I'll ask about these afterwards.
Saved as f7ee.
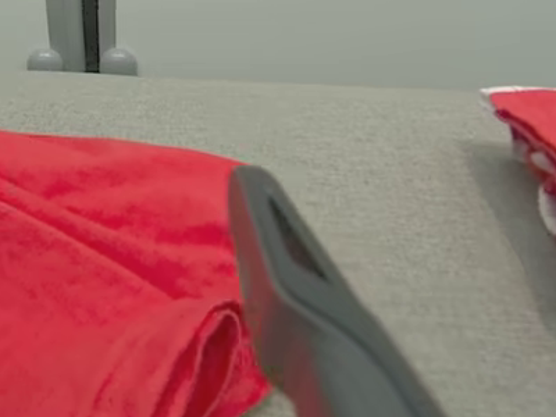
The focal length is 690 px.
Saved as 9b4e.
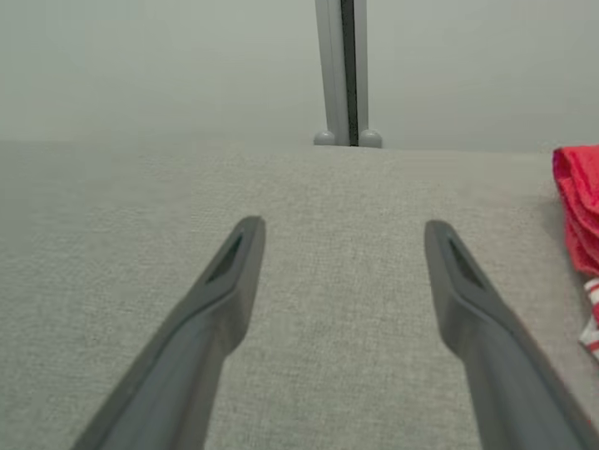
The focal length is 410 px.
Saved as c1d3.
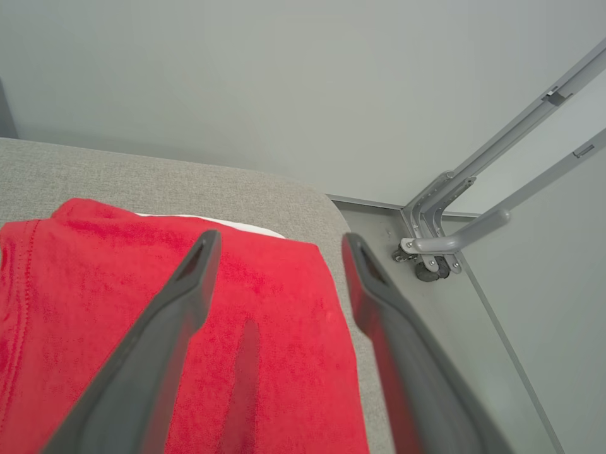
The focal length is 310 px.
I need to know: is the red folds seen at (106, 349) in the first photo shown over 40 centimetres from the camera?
Nope.

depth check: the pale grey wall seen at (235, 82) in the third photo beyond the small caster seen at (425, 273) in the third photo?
Nope.

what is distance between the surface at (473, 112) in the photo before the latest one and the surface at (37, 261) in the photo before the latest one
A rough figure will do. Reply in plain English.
distance from the surface at (473, 112) in the photo before the latest one to the surface at (37, 261) in the photo before the latest one is roughly 59 centimetres

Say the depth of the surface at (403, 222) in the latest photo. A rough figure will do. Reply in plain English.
The surface at (403, 222) in the latest photo is at a depth of 90 centimetres.

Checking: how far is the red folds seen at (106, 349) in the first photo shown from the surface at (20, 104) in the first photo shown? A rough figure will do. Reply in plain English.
The actual distance between the red folds seen at (106, 349) in the first photo shown and the surface at (20, 104) in the first photo shown is close to 21 centimetres.

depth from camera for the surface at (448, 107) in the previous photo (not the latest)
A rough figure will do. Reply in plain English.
The surface at (448, 107) in the previous photo (not the latest) lies at roughly 62 centimetres from the camera.

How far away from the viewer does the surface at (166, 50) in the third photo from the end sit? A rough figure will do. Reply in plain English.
The z-distance from the camera to the surface at (166, 50) in the third photo from the end is 70 centimetres.

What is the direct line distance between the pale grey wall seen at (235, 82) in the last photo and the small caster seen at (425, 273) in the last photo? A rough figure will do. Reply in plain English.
The straight-line distance between the pale grey wall seen at (235, 82) in the last photo and the small caster seen at (425, 273) in the last photo is 62 centimetres.

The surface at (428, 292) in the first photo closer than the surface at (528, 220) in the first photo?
Yep.

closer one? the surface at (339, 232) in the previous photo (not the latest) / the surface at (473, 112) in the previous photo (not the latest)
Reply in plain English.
Of the surface at (339, 232) in the previous photo (not the latest) and the surface at (473, 112) in the previous photo (not the latest), the shallower in depth is the surface at (339, 232) in the previous photo (not the latest).

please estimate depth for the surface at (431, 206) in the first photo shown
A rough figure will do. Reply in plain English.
The surface at (431, 206) in the first photo shown is at a depth of 31 centimetres.

